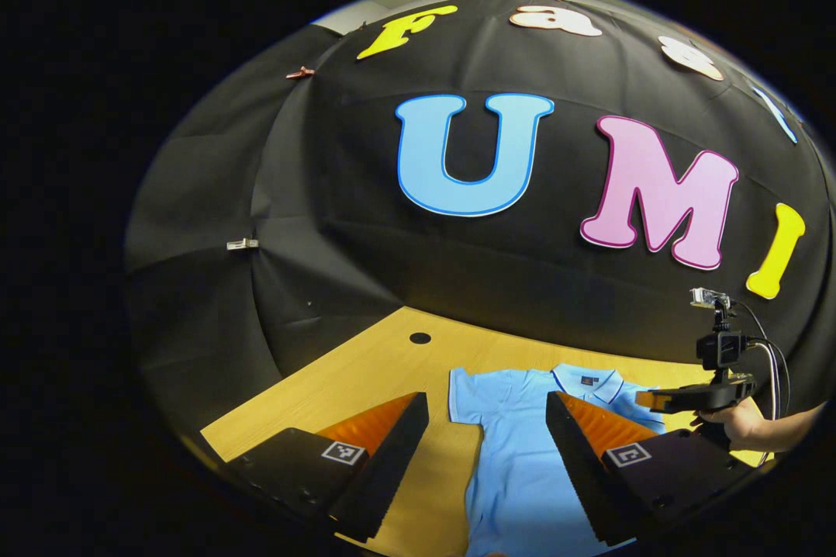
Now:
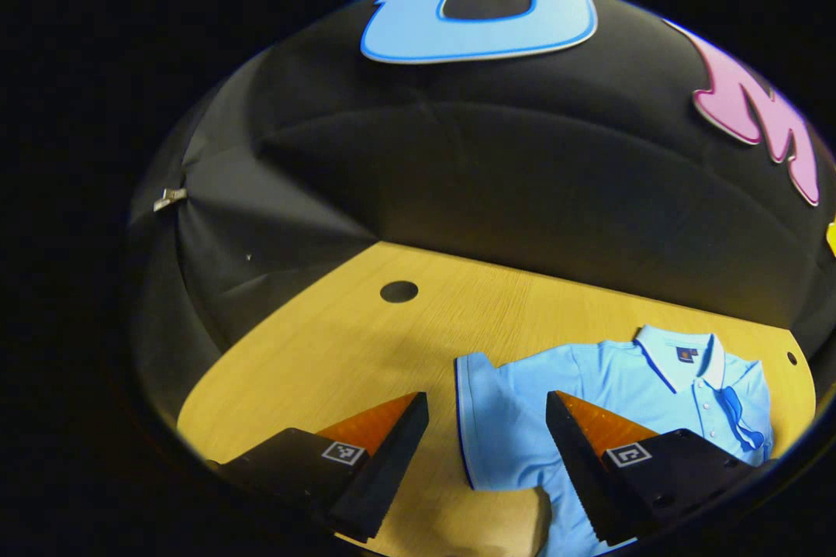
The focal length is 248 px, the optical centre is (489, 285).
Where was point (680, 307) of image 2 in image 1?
[598, 352]
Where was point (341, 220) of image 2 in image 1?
[379, 289]
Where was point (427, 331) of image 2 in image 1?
[436, 358]
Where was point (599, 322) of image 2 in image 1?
[533, 359]
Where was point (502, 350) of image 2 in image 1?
[473, 369]
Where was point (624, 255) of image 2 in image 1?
[549, 322]
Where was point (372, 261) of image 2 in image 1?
[401, 318]
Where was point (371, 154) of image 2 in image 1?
[408, 260]
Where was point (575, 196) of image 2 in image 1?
[515, 292]
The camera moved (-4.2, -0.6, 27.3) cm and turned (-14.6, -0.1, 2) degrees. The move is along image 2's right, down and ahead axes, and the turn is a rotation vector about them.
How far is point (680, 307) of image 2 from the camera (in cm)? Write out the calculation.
Match in image 1: (598, 352)
Lens distortion: too large to triangulate
Depth ≈ 33.5 cm
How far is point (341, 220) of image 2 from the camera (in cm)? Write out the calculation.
Match in image 1: (379, 289)
Lens distortion: too large to triangulate
Depth ≈ 36.4 cm
